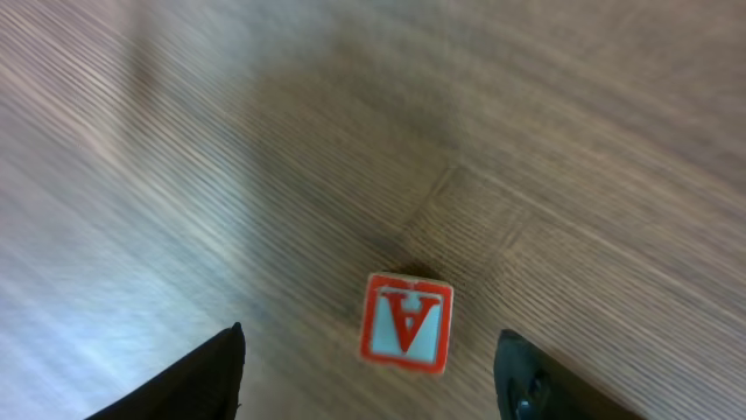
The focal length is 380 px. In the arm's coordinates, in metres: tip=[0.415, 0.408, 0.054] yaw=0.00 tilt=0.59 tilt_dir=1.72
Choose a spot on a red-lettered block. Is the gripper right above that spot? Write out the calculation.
Red-lettered block: pixel (408, 301)
Going straight down, the gripper lands at: (379, 327)
Offset right in the image ≈ 0.009 m
Offset up in the image ≈ 0.008 m
Image right, in the arm's axes = (cos(yaw), sin(yaw)) = (cos(0.00), sin(0.00)) = (1.000, 0.000)
Image up, in the arm's axes = (-sin(yaw), cos(yaw)) = (0.000, 1.000)
Move = offset right × image right + offset up × image up = 0.009 × (1.000, 0.000) + 0.008 × (0.000, 1.000) = (0.009, 0.008) m
Goal = tip + move = (0.415, 0.408) + (0.009, 0.008) = (0.424, 0.416) m
Length of the move = √(0.009² + 0.008²) = 0.012 m
Lined up (within 0.02 m)? 0.012 < 0.02, so yes
